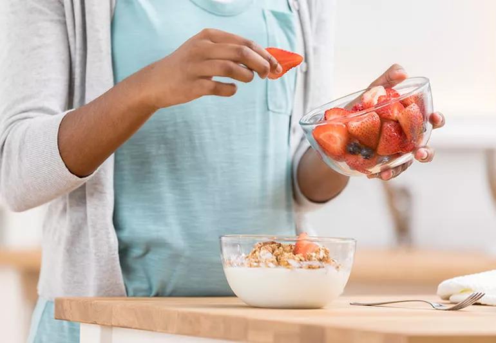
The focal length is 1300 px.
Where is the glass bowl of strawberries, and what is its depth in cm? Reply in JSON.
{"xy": [372, 127], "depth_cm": 142.1}
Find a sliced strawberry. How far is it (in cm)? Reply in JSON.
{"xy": [412, 123], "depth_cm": 143.8}
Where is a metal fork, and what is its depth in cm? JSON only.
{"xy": [435, 305], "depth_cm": 144.1}
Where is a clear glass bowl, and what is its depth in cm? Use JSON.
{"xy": [377, 161], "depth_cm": 146.5}
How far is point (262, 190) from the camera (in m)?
1.677
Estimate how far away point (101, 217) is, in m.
1.591
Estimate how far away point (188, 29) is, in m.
1.650
